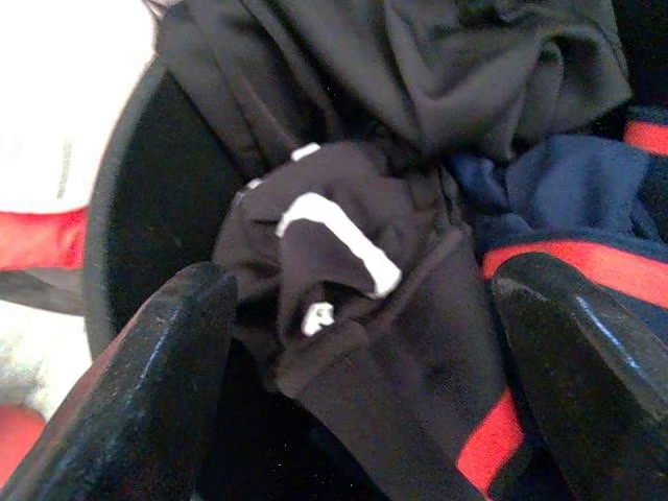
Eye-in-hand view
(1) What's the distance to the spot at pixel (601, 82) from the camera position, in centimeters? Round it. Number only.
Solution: 19
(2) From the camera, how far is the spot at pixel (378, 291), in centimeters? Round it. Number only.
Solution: 17
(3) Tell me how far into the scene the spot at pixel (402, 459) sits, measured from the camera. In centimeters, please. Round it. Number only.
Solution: 13
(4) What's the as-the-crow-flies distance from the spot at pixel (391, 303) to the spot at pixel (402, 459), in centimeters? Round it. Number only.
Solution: 6
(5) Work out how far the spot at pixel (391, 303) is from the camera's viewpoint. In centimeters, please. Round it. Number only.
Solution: 17
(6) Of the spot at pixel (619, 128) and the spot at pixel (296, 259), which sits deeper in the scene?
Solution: spot at pixel (619, 128)
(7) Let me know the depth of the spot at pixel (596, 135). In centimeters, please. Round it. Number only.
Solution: 21
